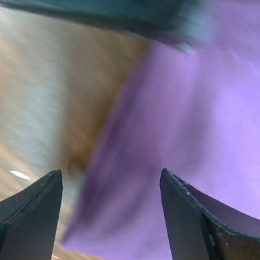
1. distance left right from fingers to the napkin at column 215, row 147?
6.2 cm to the right
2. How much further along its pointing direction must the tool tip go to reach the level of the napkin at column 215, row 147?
1.7 cm
